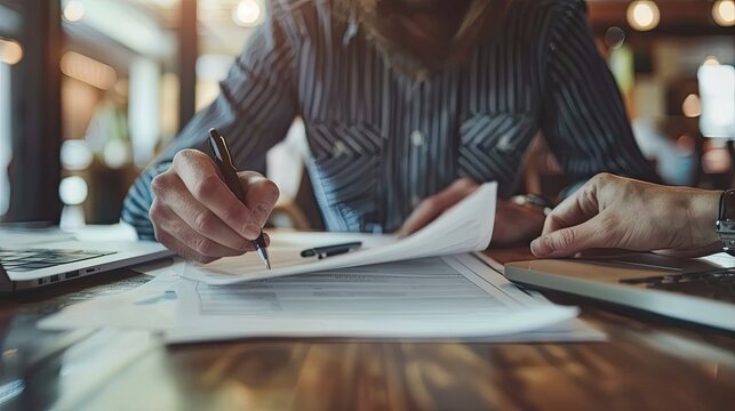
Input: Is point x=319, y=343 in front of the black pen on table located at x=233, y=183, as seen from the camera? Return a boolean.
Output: true
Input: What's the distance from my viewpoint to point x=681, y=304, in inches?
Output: 20.5 in
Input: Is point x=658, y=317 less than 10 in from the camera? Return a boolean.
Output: false
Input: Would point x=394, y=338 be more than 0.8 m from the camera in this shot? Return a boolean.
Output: false
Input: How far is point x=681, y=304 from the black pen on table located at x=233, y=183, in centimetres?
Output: 34.9 cm
